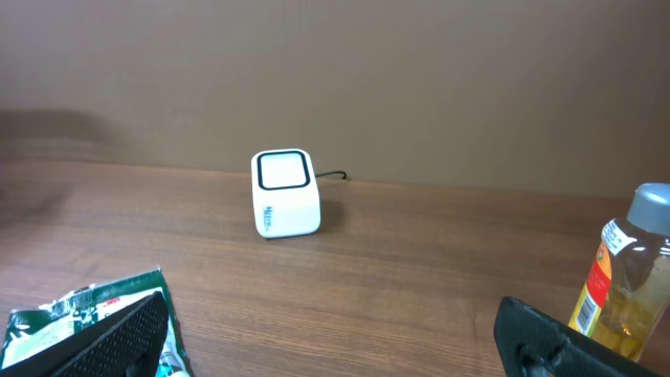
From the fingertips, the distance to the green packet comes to 15.1 in.
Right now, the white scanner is 14.4 in from the gripper tips.
